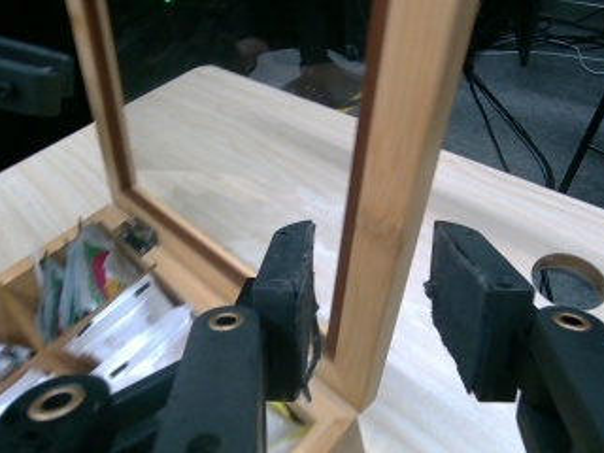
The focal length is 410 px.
What's the 3D distance the spot at (53, 67) to the spot at (410, 174)?
A) 23.1 cm B) 11.8 cm
-> A) 23.1 cm
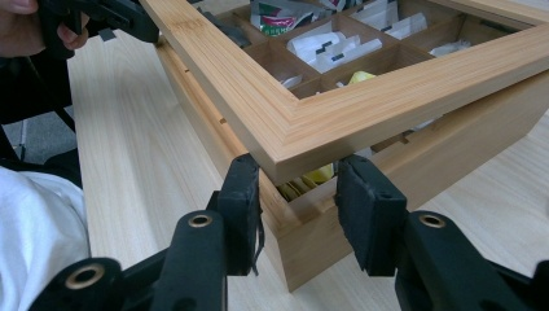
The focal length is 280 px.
What's the 3D distance the spot at (144, 178) to the spot at (315, 39)?
A) 12.1 cm B) 18.8 cm C) 45.2 cm D) 29.1 cm
-> B) 18.8 cm
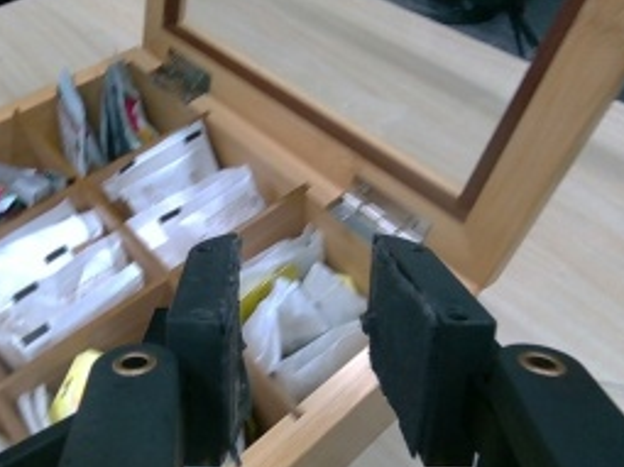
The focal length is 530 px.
What's the 3D distance the spot at (255, 42) to the spot at (294, 199)?
A) 46.6 cm B) 14.8 cm C) 26.3 cm
-> C) 26.3 cm
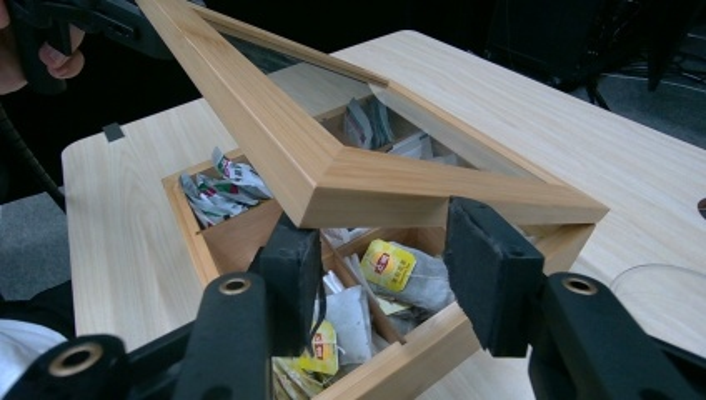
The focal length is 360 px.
What's the 3D distance the spot at (159, 177) to the spot at (308, 240)?
A) 19.8 cm B) 40.8 cm
-> B) 40.8 cm
